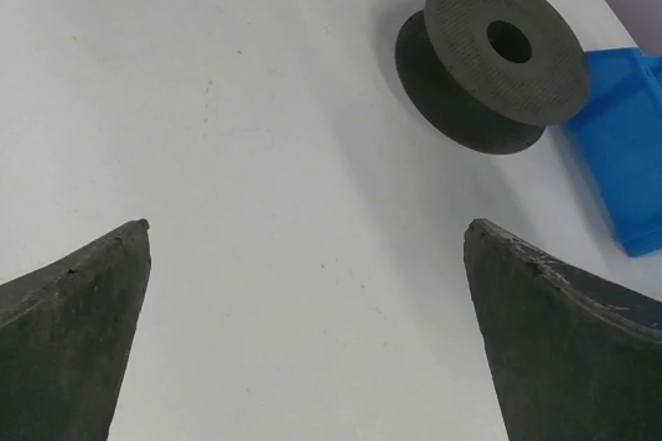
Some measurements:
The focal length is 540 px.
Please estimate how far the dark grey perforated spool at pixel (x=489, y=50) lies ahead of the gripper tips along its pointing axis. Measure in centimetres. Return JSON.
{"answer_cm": 34.8}
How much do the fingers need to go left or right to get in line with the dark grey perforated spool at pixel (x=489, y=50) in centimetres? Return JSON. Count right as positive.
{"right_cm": 17.8}
